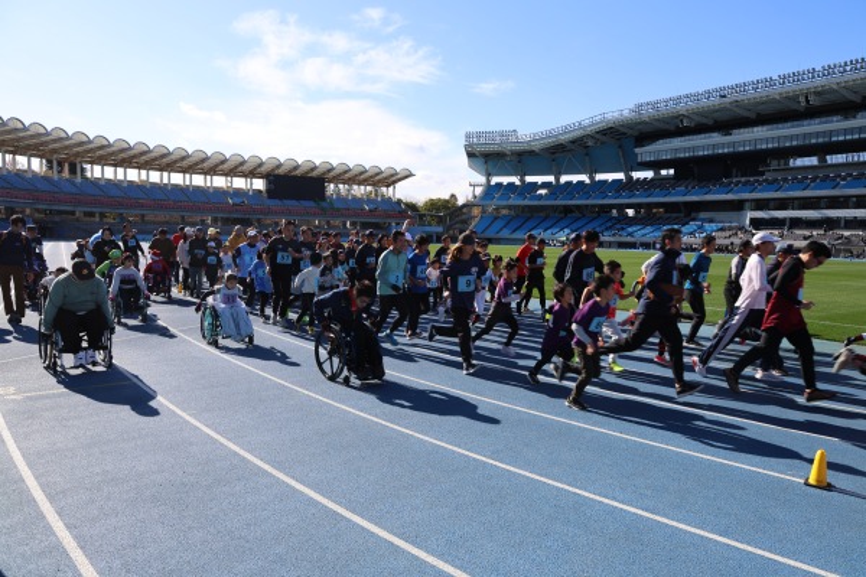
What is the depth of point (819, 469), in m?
4.70
